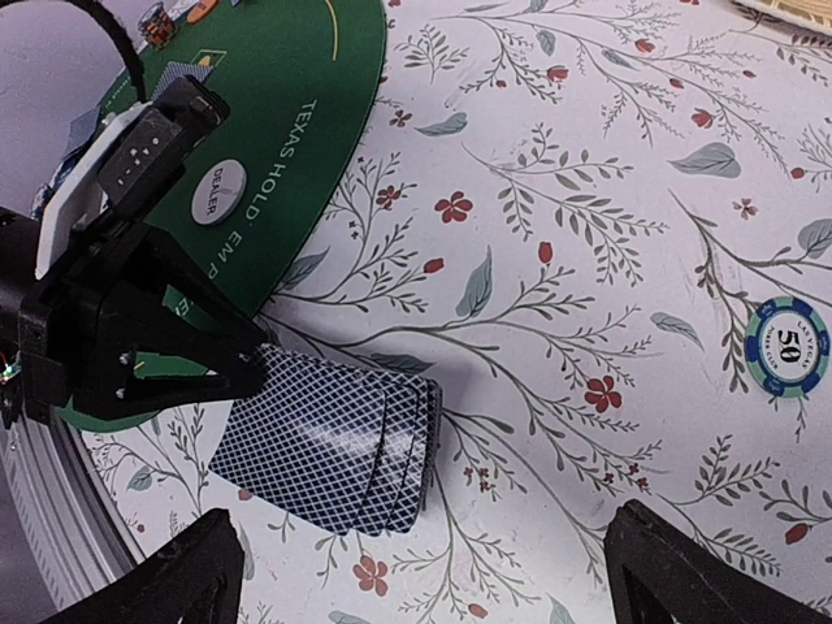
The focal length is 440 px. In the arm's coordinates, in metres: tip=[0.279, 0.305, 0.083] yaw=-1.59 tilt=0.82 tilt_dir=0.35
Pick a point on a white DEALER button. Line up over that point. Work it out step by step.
White DEALER button: pixel (217, 194)
Spot straight below the gripper: (493, 498)
Error right in the image ≈ -0.161 m
Error up in the image ≈ 0.174 m
Image right, in the arm's axes = (cos(yaw), sin(yaw)) = (cos(-1.59), sin(-1.59)) = (-0.019, -1.000)
Image up, in the arm's axes = (-sin(yaw), cos(yaw)) = (1.000, -0.019)
Move = error right * image right + error up * image up = -0.161 * (-0.019, -1.000) + 0.174 * (1.000, -0.019) = (0.177, 0.158) m
Target = tip + move = (0.279, 0.305) + (0.177, 0.158) = (0.456, 0.463) m
Length of the move = sqrt(0.177^2 + 0.158^2) = 0.237 m
Already lined up (within 0.02 m)? 0.237 >= 0.02, so no
